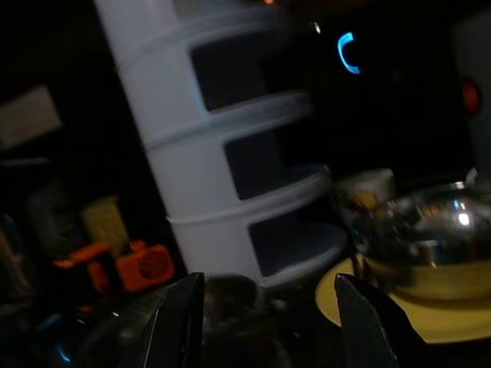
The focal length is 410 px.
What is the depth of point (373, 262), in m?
0.375
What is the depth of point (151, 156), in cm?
53.1
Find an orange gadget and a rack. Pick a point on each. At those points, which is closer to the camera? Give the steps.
Orange gadget: pixel (123, 270), depth ≈ 64.1 cm
Rack: pixel (213, 142), depth ≈ 46.1 cm
Depths: 46.1 < 64.1
Closer: rack
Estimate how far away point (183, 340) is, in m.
0.079
